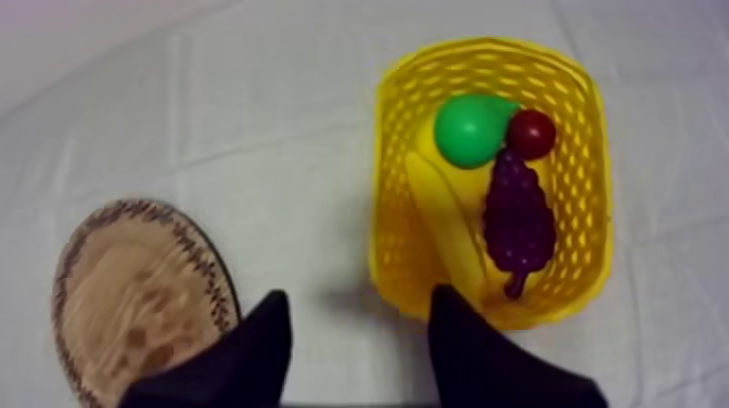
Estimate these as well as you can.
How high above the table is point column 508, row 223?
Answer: 0.041 m
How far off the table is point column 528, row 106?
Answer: 0.026 m
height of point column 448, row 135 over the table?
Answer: 0.050 m
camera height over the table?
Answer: 0.394 m
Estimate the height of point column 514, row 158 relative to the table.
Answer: 0.041 m
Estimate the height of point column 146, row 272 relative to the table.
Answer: 0.000 m
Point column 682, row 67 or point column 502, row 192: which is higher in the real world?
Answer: point column 502, row 192
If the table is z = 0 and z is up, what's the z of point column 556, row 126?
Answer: 0.034 m
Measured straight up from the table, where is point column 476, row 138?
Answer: 0.051 m
